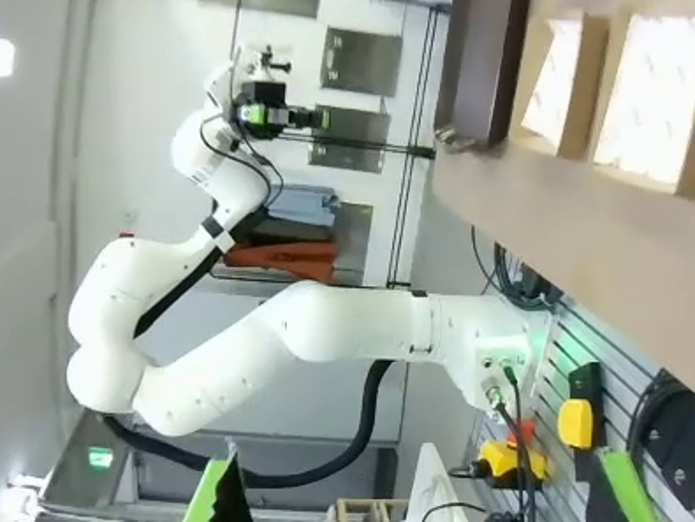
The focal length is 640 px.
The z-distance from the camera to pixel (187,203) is 4.40 m.
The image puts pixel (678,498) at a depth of 0.54 m.
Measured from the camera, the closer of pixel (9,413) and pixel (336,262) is pixel (9,413).
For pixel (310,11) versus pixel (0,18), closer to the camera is pixel (0,18).
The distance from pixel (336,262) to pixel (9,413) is 2.48 m.
